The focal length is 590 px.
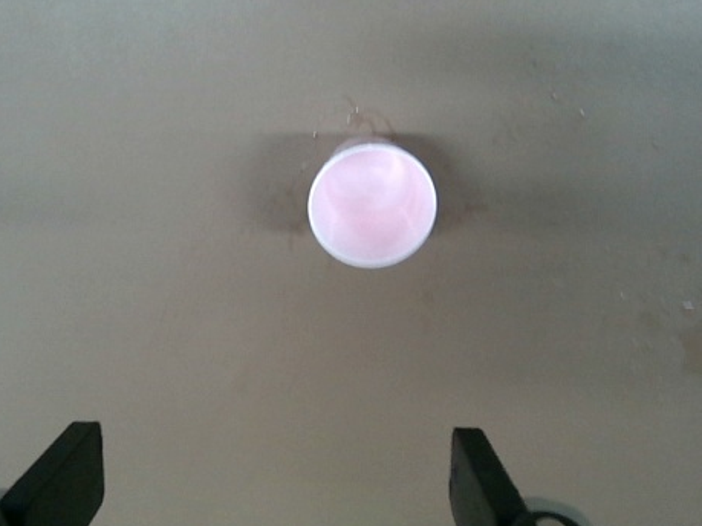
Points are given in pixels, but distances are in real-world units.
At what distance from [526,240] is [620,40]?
0.15 metres

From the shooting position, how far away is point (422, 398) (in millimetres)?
515

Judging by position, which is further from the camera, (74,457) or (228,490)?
(228,490)

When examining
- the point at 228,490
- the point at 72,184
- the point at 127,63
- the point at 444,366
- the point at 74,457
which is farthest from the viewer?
the point at 228,490

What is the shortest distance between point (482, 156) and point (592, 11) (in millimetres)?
117

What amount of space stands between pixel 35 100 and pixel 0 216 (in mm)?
99

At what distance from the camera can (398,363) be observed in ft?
1.64

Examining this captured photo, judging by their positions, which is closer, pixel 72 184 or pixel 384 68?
pixel 384 68

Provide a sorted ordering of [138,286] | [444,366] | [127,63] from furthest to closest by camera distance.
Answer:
1. [444,366]
2. [138,286]
3. [127,63]

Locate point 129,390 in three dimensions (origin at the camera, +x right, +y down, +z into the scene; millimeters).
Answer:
(-192, 110, 507)

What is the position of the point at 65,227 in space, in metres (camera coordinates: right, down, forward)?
(-0.222, -0.028, 0.445)

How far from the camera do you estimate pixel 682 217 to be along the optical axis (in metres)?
0.45

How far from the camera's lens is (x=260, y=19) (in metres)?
0.39

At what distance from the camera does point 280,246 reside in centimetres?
45.6

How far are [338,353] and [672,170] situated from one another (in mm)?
287

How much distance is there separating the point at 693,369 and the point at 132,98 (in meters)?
0.49

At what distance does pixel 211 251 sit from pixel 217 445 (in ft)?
0.62

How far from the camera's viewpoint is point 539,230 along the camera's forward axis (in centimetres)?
45.5

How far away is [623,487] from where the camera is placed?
55.7 centimetres

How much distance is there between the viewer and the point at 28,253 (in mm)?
453

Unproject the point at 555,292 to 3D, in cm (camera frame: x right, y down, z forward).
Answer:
(16.0, 2.3, 47.7)

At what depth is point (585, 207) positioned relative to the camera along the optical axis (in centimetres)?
44.8

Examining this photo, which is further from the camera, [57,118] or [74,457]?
[57,118]
